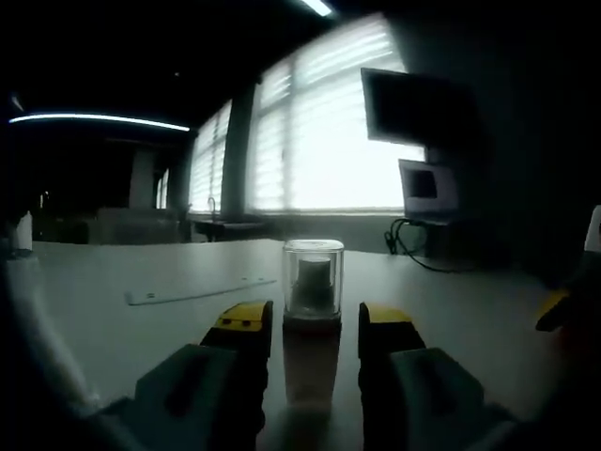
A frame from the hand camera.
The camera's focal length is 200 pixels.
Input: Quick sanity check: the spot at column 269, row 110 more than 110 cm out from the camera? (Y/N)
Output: Y
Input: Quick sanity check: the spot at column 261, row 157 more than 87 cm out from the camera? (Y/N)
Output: Y
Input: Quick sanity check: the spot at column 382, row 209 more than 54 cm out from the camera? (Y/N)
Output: Y
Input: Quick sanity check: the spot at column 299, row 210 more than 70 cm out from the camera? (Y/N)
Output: Y
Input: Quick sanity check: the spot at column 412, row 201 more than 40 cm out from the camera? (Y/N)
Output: Y
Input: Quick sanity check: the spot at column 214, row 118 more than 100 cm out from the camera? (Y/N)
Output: Y
